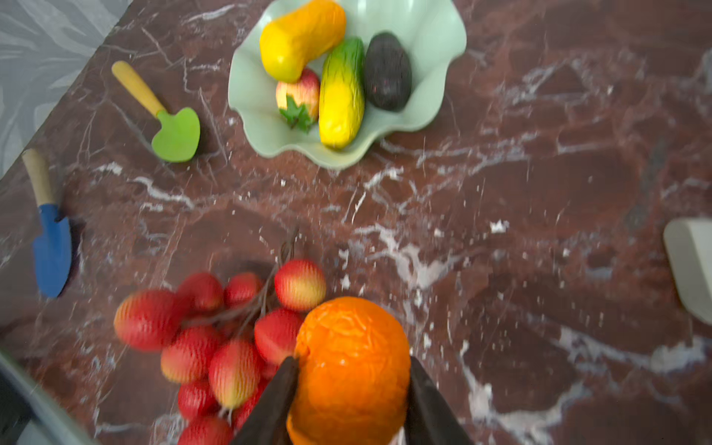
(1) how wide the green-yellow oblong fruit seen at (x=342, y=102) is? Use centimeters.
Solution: Approx. 4.3 cm.
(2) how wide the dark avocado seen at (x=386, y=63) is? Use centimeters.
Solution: Approx. 4.5 cm.
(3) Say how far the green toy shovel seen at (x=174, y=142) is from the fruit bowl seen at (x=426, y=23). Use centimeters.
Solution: Approx. 33.2 cm.
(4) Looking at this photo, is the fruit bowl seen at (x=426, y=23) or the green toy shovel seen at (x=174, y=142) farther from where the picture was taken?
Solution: The green toy shovel.
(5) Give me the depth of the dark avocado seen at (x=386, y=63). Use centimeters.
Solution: Approx. 23.5 cm.
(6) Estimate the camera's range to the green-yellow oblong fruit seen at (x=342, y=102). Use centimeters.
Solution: Approx. 24.2 cm.
